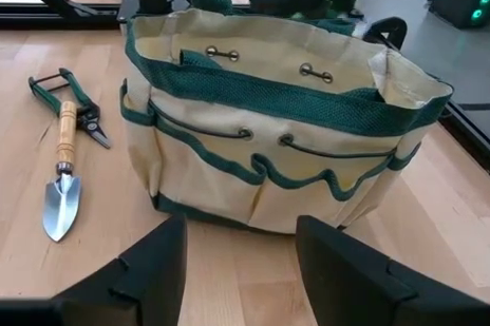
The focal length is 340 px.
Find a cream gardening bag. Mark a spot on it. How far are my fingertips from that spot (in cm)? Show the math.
Where the fingertips would meet: at (247, 232), depth ≈ 10.9 cm
Cream gardening bag: at (280, 112), depth ≈ 19.2 cm
Forward = object depth - fingertip depth = 19.2 - 10.9 = 8.3 cm
Right of the fingertips ≈ 2.6 cm
Down from the fingertips ≈ -5.3 cm
Total distance = sqrt(forward^2 + right^2 + down^2) = sqrt(8.3^2 + 2.6^2 + (-5.3)^2) = 10.2 cm
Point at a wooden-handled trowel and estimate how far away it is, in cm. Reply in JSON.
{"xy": [63, 189], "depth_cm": 31.4}
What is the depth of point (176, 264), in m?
0.088
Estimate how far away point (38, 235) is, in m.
0.285
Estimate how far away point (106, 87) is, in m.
0.457
